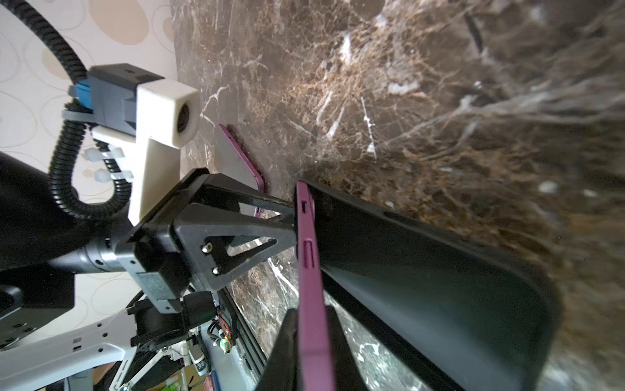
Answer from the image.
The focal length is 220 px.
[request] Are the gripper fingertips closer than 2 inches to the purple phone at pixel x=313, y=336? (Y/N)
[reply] Y
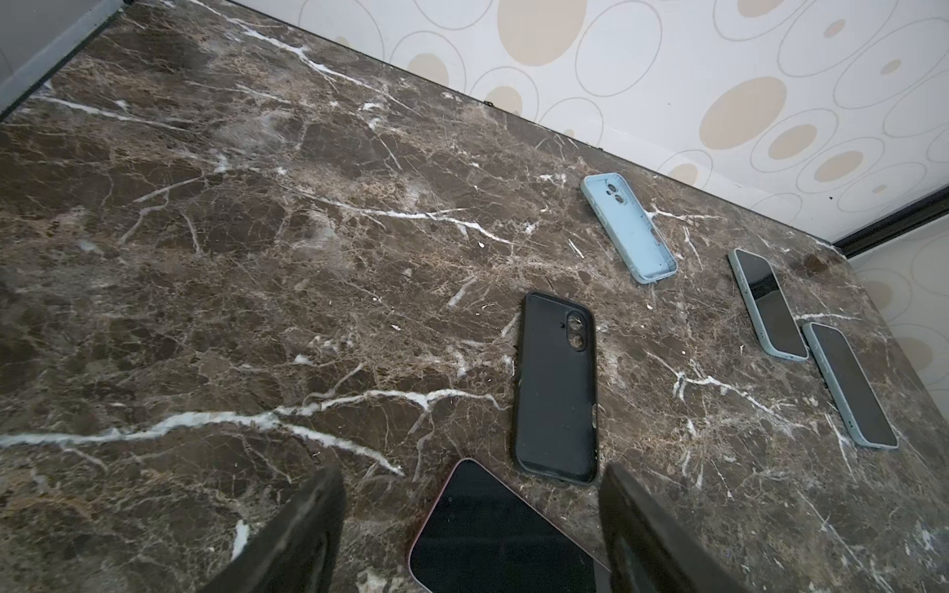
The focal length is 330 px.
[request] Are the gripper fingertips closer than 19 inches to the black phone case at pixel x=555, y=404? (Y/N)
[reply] Y
